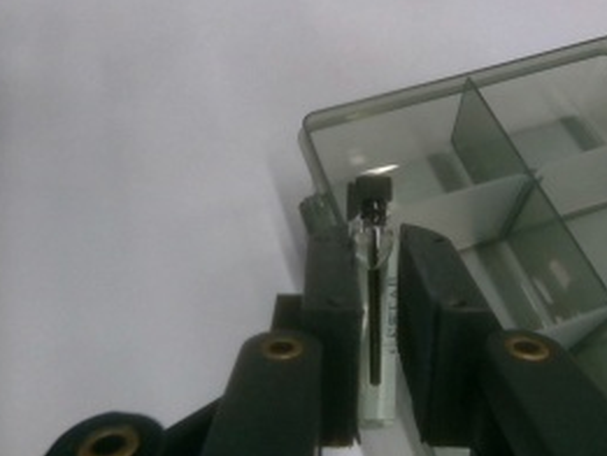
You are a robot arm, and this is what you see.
Query: How far do you reckon the spot at pixel (545,208) is from the spot at pixel (531,150) (cm)?
Result: 7 centimeters
Query: Using depth, how far is the spot at pixel (205,205) from the spot at pixel (145,45) (cm)?
Result: 11 centimeters
Query: Is it more than 10 centimeters from the camera to the spot at pixel (417,205)? True or false?
Result: True
Query: Where along the depth axis is the spot at pixel (226,436), counting from the camera (cm)?
Result: 5 centimeters
Query: Report the depth value at the spot at pixel (145,45). Answer in cm.
Result: 26 centimeters
Query: How far off is the spot at pixel (545,208) from whoever took this picture (cm)?
Result: 16 centimeters
Query: Could you check if the spot at pixel (531,150) is closer to the camera than 10 centimeters? True or false?
Result: False
